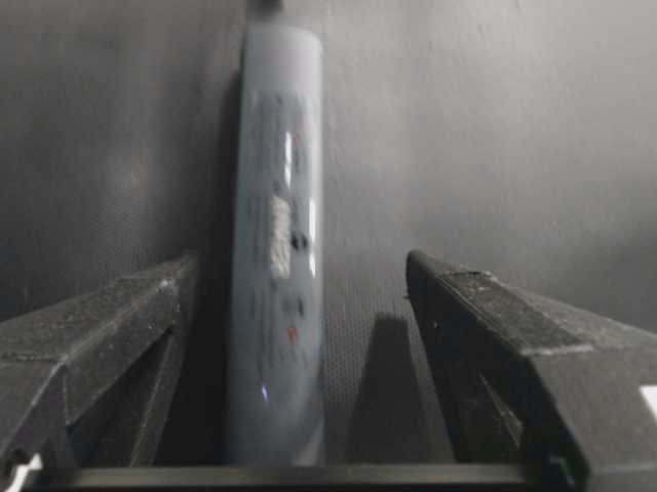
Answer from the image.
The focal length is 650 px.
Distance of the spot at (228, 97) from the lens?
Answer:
about 0.17 m
